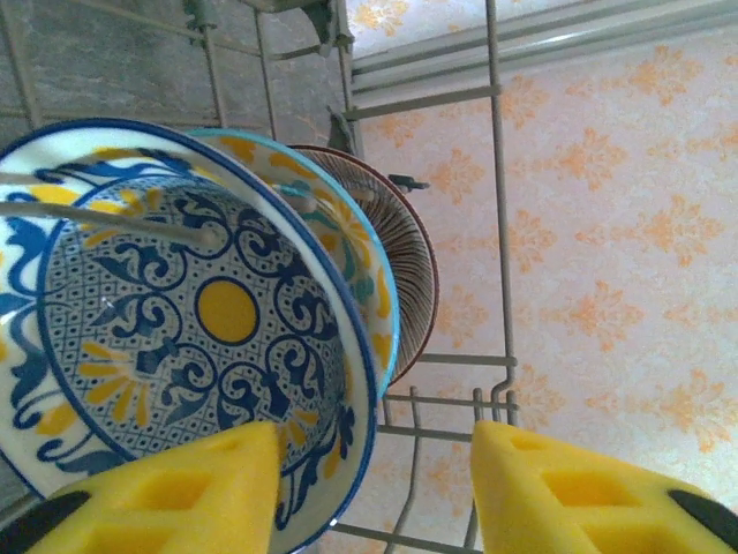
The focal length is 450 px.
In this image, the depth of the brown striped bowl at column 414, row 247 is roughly 17.8 centimeters.
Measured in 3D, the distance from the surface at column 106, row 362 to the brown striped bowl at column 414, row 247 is 11.7 centimeters.
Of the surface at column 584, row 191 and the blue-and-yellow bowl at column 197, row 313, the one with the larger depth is the surface at column 584, row 191.
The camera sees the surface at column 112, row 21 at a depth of 20.7 centimeters.
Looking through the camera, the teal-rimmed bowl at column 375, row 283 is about 14.2 centimeters away.
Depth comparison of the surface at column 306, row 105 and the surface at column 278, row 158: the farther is the surface at column 306, row 105.
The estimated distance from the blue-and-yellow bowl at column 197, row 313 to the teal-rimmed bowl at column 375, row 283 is 6.4 centimeters.
